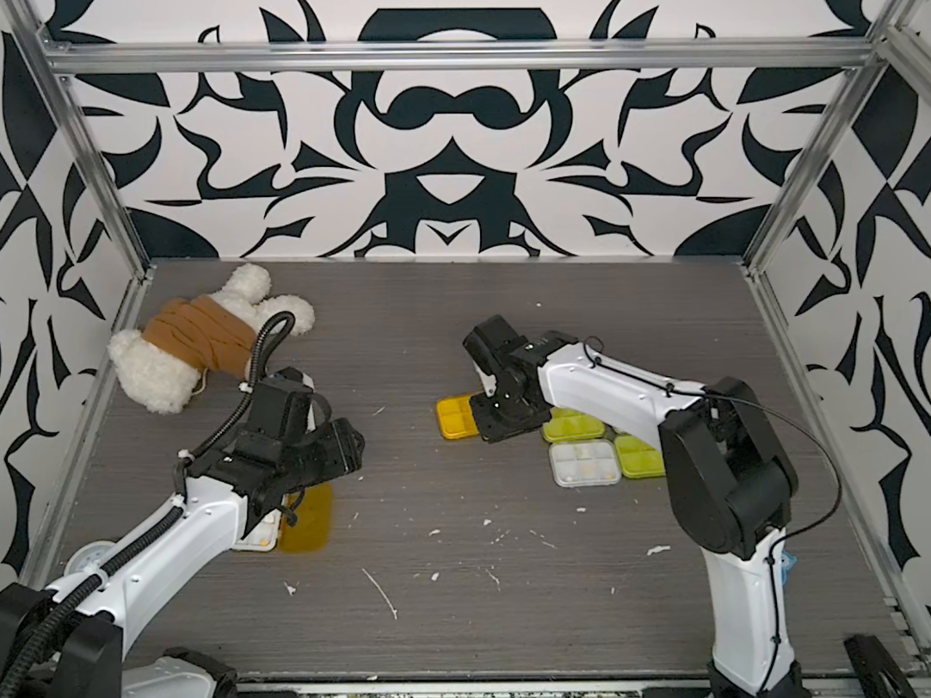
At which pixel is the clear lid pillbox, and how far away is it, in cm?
(574, 465), 96.1 cm
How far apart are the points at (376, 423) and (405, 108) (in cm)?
50.1
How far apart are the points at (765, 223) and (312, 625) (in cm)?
104.1
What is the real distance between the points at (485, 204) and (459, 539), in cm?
58.8
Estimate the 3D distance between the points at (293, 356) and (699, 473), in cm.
71.9
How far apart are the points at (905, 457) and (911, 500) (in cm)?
6.3
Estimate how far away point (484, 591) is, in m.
0.86
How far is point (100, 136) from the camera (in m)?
1.07
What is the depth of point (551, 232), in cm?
123.6
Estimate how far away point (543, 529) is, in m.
0.91
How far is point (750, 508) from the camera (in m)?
0.55
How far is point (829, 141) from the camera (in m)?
1.05
